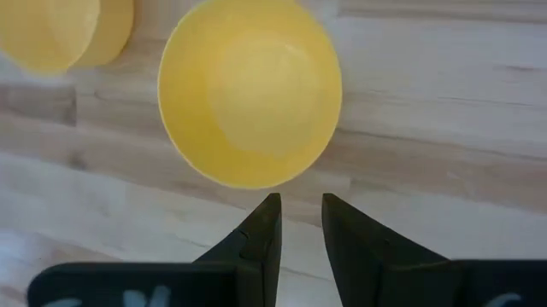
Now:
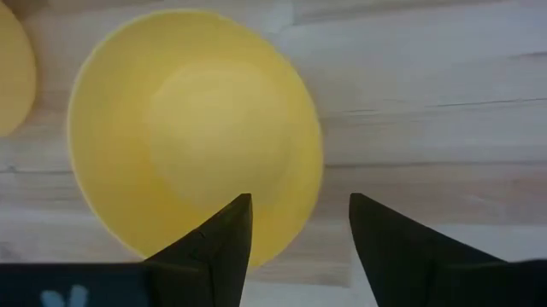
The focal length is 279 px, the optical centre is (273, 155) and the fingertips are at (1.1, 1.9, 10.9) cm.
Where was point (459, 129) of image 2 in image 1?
[452, 117]
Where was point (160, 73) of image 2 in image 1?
[232, 38]
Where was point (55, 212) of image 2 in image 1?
[123, 134]
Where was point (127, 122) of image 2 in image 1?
[201, 69]
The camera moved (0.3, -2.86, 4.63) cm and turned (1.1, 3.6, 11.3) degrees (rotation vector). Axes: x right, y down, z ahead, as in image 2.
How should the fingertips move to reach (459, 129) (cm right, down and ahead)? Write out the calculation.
In image 1: (452, 117)
Lens distortion: small
Without the rotation = (452, 117) rotated by (-1.1, -3.6, -11.3) degrees = (418, 92)
Shift in x = 418 - 459 = -41 px
Pixels from centre = 418 - 273 = 145 px
Depth = (focal length * move right - pixels from centre * move ahead) / shift = (279 * 0.3 - 145 * 4.63) / (-41) = (83.7 - 671.35) / (-41) = -587.65 / (-41) = 14.3 cm
Right of the camera = (x - centre x) * depth / focal length = (459 - 273) * 14.3 / 279 = 9.5 cm
Down from the camera = (y - centre y) * depth / focal length = (129 - 155) * 14.3 / 279 = -1.3 cm
From the fingertips = (right, down, depth) - fingertips = (9.5, -1.3, 14.3) - (1.1, 1.9, 10.9) = (8.4, -3.2, 3.4) cm
Between the fingers? no
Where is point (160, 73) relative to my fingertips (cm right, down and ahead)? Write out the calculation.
In image 1: (232, 38)
Lens distortion: small
Without the rotation = (232, 38) rotated by (-1.1, -3.6, -11.3) degrees = (193, 55)
Shift in x = 193 - 160 = 33 px
Pixels from centre = 193 - 273 = -80 px
Depth = (focal length * move right - pixels from centre * move ahead) / shift = (279 * 0.3 - (-80) * 4.63) / 33 = (83.7 - (-370.4)) / 33 = 454.1 / 33 = 13.8 cm
Right of the camera = (x - centre x) * depth / focal length = (160 - 273) * 13.8 / 279 = -5.6 cm
Down from the camera = (y - centre y) * depth / focal length = (73 - 155) * 13.8 / 279 = -4.1 cm
From the fingertips = (right, down, depth) - fingertips = (-5.6, -4.1, 13.8) - (1.1, 1.9, 10.9) = (-6.7, -6.0, 2.9) cm
Between the fingers? no
